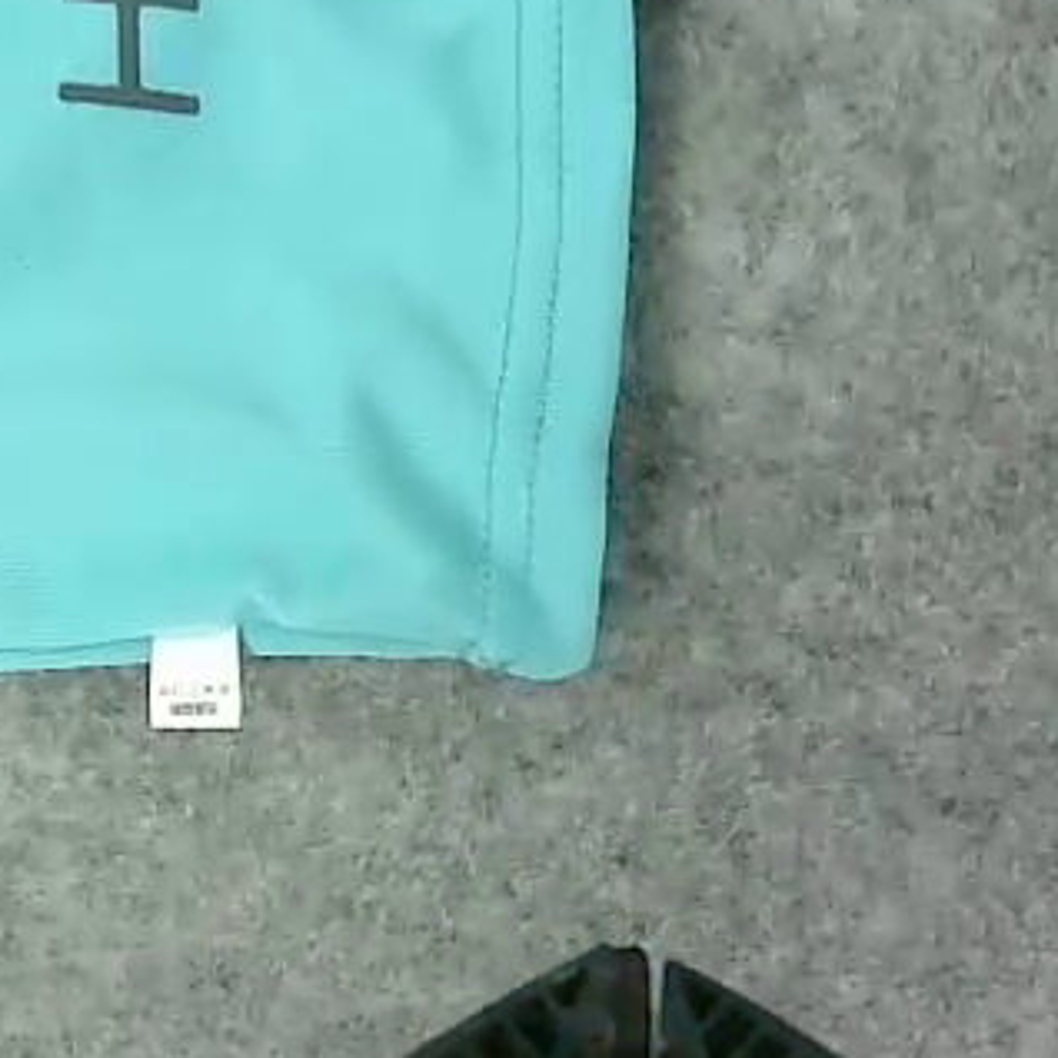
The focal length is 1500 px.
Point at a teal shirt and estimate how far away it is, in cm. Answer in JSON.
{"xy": [91, 351], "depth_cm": 22.9}
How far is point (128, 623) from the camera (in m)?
0.238
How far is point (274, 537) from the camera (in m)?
0.233
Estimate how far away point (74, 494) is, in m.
0.230
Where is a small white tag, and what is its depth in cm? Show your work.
Position in the image: (194, 683)
Opposite edges: (194, 633), (194, 730)
Size in the image = 730 - 633 = 97 px
Actual size ≈ 1.7 cm
Depth = focal length · actual size / size in the image = 1500 · 1.7 / 97 = 26.3 cm
